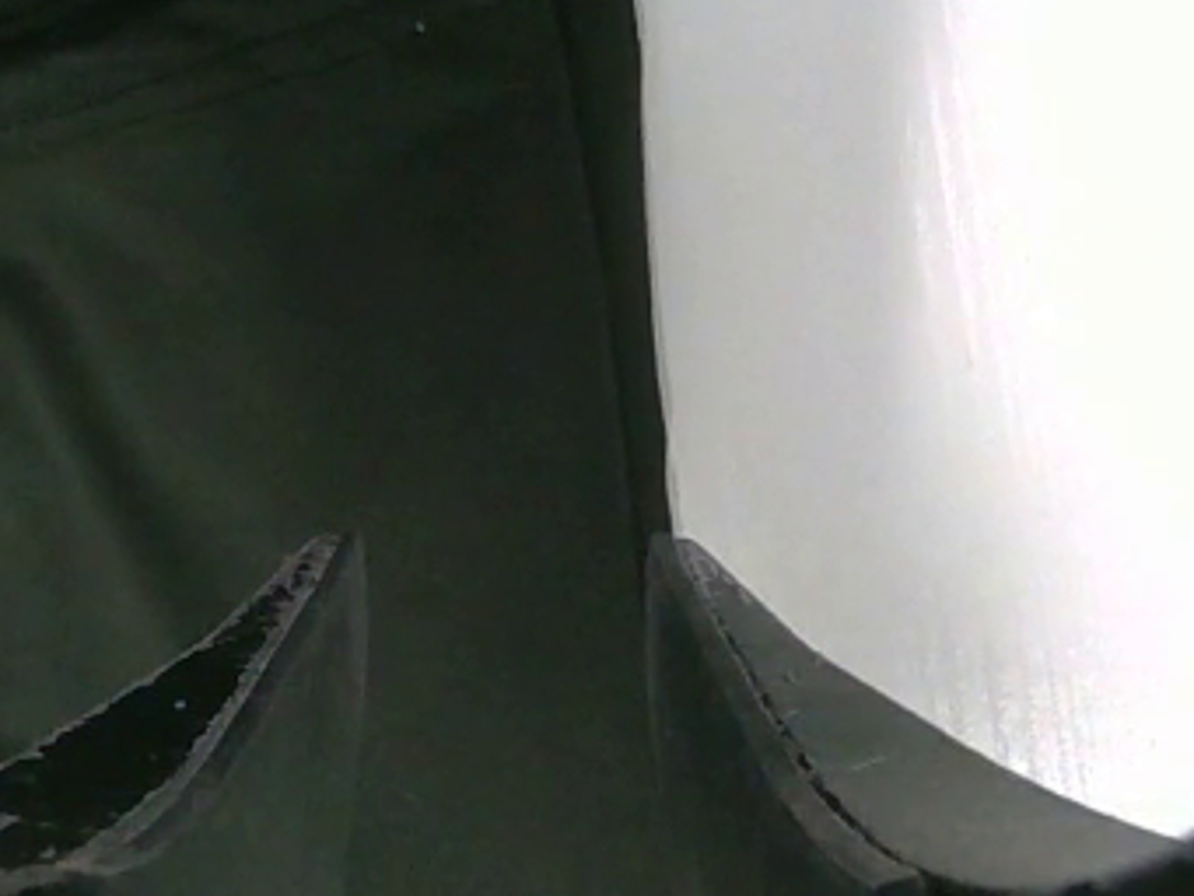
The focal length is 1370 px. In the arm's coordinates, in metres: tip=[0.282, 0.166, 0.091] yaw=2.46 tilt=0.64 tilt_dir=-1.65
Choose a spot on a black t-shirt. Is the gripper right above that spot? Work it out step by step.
Black t-shirt: pixel (78, 334)
Spot straight below the gripper: (697, 325)
Error right in the image ≈ -0.111 m
Error up in the image ≈ -0.010 m
Image right, in the arm's axes = (cos(yaw), sin(yaw)) = (cos(2.46), sin(2.46)) = (-0.777, 0.630)
Image up, in the arm's axes = (-sin(yaw), cos(yaw)) = (-0.630, -0.777)
Move = error right × image right + error up × image up = -0.111 × (-0.777, 0.630) + (-0.010) × (-0.630, -0.777) = (0.093, -0.062) m
Target = tip + move = (0.282, 0.166) + (0.093, -0.062) = (0.375, 0.104) m
Length of the move = √(0.093² + (-0.062)²) = 0.112 m
Lined up (within 0.02 m)? 0.112 ≥ 0.02, so no
